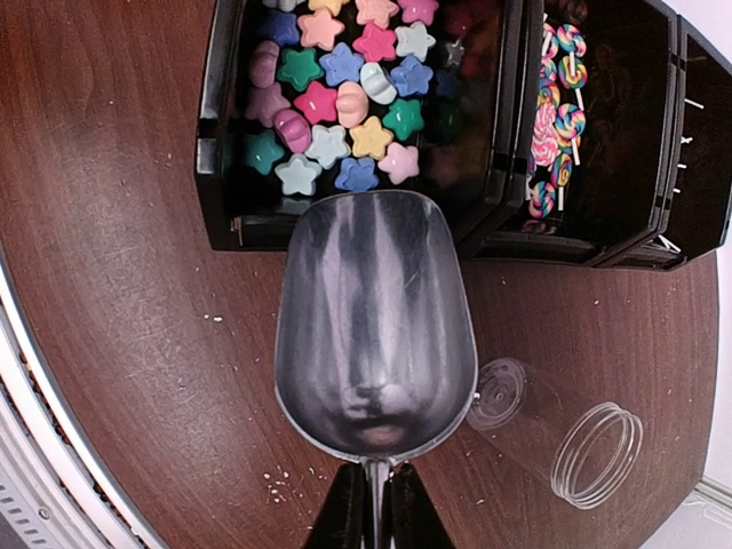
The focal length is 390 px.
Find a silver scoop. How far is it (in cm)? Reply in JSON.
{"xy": [378, 360], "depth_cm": 10.6}
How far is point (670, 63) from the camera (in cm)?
15.4
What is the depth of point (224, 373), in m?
0.22
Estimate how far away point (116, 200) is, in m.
0.19
